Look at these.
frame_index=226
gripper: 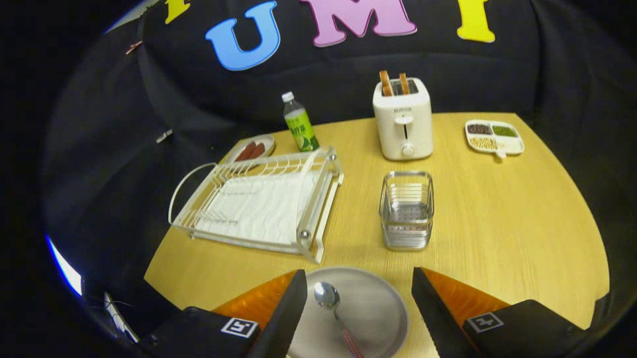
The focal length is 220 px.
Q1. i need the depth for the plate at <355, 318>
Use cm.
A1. Approx. 25.9 centimeters.

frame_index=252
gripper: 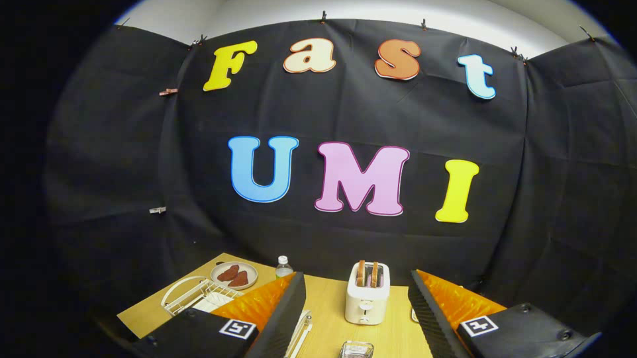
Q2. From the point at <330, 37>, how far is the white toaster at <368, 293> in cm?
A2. Approx. 121.4 centimeters.

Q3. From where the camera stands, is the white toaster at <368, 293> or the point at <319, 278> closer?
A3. The white toaster at <368, 293>.

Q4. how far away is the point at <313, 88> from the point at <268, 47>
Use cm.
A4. Approx. 42.5 centimeters.

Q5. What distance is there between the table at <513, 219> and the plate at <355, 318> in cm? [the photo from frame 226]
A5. Approx. 34.1 centimeters.

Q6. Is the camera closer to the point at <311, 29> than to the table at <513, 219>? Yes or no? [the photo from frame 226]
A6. No.

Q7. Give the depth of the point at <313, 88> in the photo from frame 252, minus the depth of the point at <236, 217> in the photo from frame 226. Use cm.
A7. 34.1 centimeters.

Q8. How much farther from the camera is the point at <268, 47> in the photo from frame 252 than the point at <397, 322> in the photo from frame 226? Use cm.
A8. 69.1 centimeters.

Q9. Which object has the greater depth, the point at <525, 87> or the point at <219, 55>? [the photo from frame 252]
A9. The point at <219, 55>.

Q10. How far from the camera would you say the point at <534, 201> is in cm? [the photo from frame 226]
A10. Approx. 26.8 centimeters.

